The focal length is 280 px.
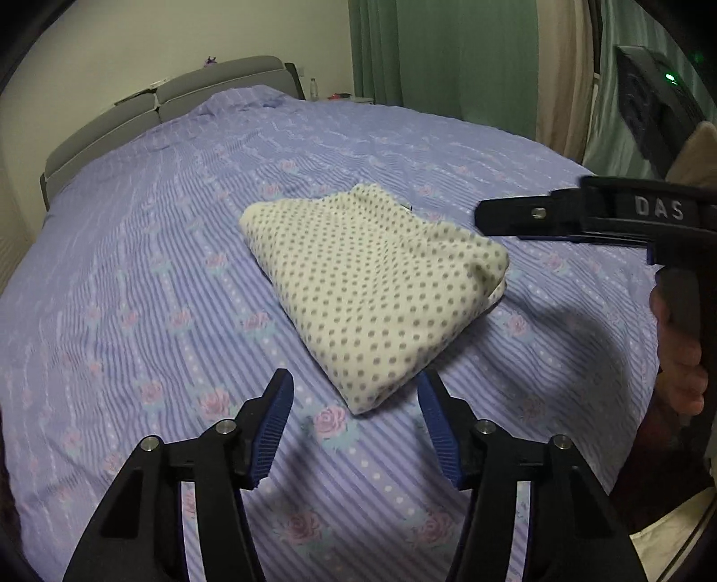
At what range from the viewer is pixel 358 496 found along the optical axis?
4.54 inches

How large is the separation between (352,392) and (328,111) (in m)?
0.821

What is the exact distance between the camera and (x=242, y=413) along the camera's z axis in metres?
0.081

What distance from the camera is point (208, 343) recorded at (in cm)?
17.1

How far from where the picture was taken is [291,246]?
0.659ft

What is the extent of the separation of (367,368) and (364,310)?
35 mm

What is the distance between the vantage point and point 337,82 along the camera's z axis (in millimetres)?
1713

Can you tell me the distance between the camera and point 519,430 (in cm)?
13.2

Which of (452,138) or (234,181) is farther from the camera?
(452,138)

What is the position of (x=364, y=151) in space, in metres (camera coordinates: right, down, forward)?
(0.014, -0.239, 0.386)

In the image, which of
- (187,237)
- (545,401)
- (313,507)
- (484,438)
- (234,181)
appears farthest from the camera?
(234,181)

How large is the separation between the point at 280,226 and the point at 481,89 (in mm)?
1525

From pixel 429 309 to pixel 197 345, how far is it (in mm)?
154

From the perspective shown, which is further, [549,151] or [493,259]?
[549,151]

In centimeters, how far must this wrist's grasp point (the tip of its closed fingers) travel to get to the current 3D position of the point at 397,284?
6.0

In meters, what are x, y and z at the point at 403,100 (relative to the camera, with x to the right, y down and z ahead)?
(0.325, -1.395, 1.487)

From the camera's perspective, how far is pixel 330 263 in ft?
0.628

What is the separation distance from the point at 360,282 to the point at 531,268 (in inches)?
6.84

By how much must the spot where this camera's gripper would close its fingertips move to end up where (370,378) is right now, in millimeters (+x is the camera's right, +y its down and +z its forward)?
(8, 3, 6)

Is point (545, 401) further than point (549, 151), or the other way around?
point (549, 151)

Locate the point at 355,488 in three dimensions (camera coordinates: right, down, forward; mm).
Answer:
(0, 94, 118)

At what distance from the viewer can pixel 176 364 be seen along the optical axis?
0.158 meters

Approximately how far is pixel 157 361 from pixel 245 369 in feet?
0.242

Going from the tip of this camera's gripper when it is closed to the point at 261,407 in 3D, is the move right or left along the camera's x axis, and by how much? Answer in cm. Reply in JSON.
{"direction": "left", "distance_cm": 3.1}

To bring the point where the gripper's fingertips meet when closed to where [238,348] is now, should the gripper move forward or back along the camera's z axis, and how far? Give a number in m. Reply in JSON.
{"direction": "forward", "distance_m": 0.039}

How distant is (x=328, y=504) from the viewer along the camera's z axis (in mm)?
112

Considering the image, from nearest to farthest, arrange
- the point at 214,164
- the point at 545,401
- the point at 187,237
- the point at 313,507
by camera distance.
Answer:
1. the point at 313,507
2. the point at 545,401
3. the point at 187,237
4. the point at 214,164
